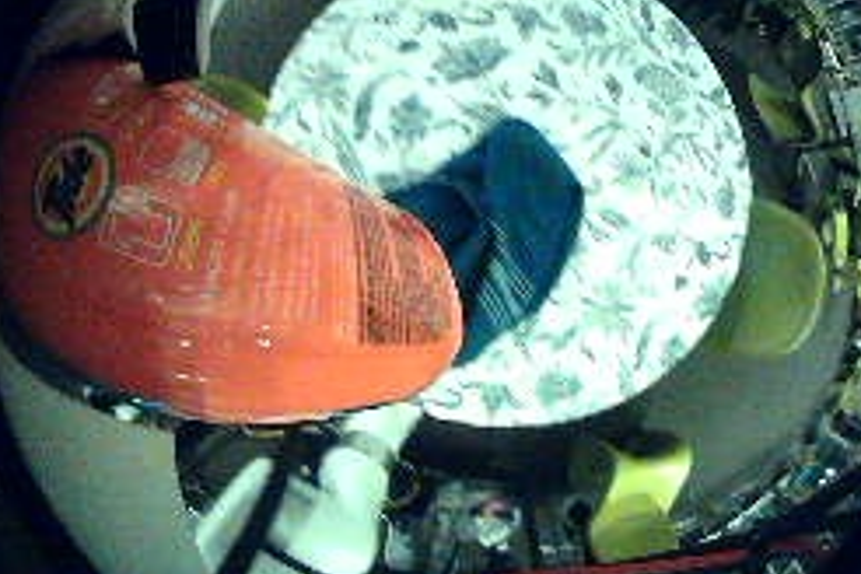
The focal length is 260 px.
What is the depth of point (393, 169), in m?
0.367
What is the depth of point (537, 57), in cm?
34.6
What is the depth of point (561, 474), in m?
1.324
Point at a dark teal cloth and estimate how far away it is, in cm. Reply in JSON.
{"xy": [498, 208], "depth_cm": 29.6}
